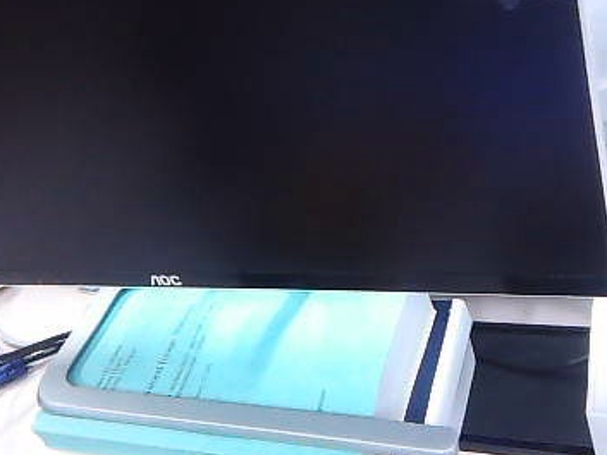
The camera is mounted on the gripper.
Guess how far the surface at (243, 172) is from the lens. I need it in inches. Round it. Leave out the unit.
16
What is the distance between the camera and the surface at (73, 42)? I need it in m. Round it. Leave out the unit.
0.37
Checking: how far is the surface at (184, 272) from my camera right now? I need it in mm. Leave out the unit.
483
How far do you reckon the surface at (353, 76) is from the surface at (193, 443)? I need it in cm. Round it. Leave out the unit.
29
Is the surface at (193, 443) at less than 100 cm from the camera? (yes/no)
yes
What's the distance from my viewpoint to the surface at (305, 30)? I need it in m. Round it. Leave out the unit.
0.33
